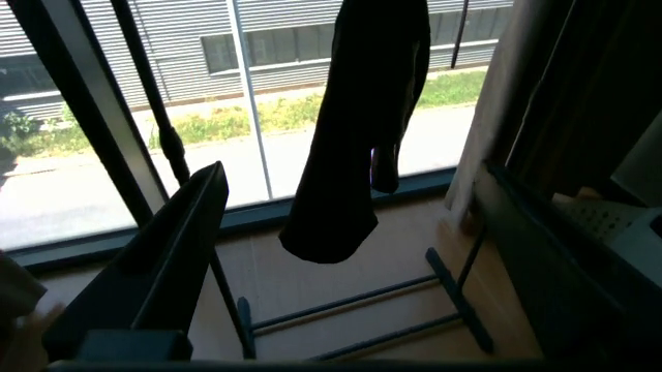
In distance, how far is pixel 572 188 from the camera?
119.3 cm

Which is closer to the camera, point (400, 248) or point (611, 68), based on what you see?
point (611, 68)

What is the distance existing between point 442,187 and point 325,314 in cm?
77.6

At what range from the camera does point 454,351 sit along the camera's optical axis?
104.6 centimetres

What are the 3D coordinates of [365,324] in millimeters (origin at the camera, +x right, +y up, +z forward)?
(120, -443, 1074)

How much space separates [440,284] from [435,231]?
23.7 cm

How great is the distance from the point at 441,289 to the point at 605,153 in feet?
2.29

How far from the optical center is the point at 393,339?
106.4cm

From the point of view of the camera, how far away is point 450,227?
136.1 centimetres

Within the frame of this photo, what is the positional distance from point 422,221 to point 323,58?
0.75 meters

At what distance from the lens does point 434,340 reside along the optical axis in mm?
1064

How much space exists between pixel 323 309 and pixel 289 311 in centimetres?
11.2

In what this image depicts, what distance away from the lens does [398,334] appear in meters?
1.05

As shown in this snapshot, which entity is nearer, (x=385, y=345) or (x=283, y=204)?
(x=385, y=345)

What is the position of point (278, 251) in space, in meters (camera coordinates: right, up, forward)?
(-0.187, -0.246, 1.276)

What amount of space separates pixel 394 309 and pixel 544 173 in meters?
0.67

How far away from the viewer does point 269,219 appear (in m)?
1.37

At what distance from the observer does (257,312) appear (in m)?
1.10

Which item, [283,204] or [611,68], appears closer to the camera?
[611,68]

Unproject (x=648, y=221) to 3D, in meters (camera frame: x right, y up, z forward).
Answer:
(1.005, -0.110, 1.048)

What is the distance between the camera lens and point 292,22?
3.262 ft
